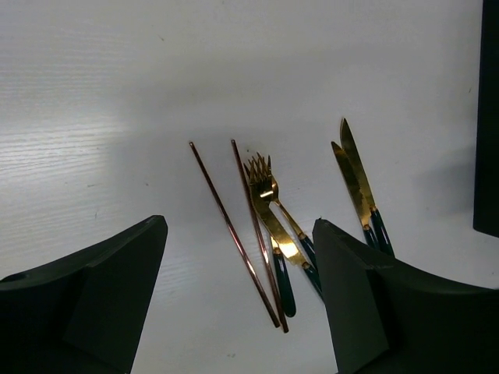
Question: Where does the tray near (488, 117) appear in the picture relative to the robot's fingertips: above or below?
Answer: above

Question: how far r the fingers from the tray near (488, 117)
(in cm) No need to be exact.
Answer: 41

